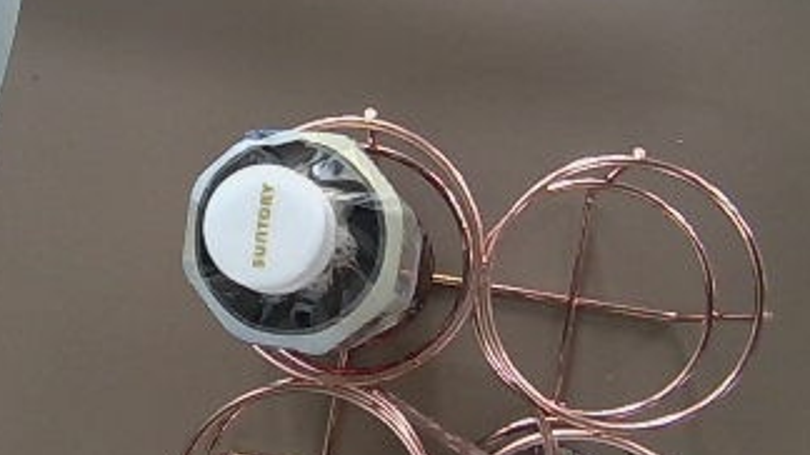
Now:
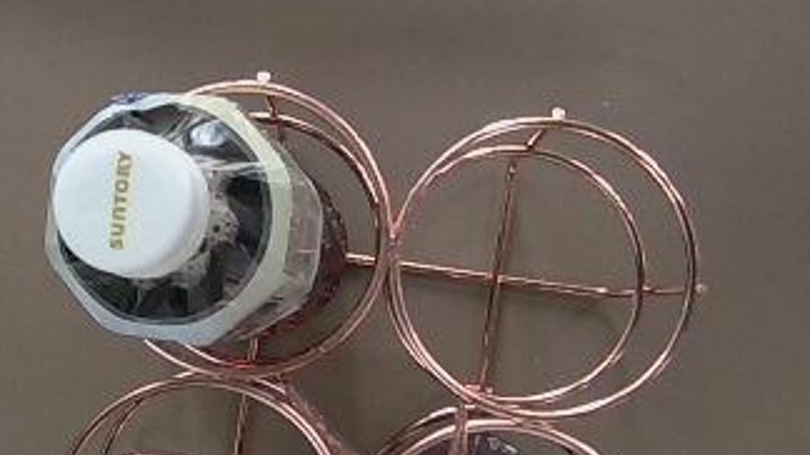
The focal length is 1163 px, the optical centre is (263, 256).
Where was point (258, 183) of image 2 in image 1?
[375, 212]
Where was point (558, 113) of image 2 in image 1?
[639, 153]
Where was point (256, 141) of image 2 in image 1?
[372, 173]
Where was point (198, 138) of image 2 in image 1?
[321, 170]
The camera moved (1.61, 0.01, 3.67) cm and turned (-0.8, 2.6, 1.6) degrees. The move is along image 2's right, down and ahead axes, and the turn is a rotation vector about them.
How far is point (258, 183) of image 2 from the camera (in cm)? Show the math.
Same point in image 1: (375, 212)
Lens distortion: small
With the camera's turn undone = (375, 212) rotated by (0.8, -2.6, -1.6) degrees = (320, 194)
Shift in x = 320 - 258 = 62 px
Pixels from centre = 320 - 263 = 57 px
Depth = (focal length × move right - pixels from centre × move ahead) / shift = (1163 × 1.61 - 57 × 3.67) / 62 = (1872.43 - 209.19) / 62 = 1663.24 / 62 = 26.8 cm
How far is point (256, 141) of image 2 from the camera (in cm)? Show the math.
Same point in image 1: (372, 173)
Lens distortion: small
With the camera's turn undone = (372, 173) rotated by (0.8, -2.6, -1.6) degrees = (316, 155)
Shift in x = 316 - 256 = 60 px
Pixels from centre = 316 - 263 = 53 px
Depth = (focal length × move right - pixels from centre × move ahead) / shift = (1163 × 1.61 - 53 × 3.67) / 60 = (1872.43 - 194.51) / 60 = 1677.92 / 60 = 28.0 cm
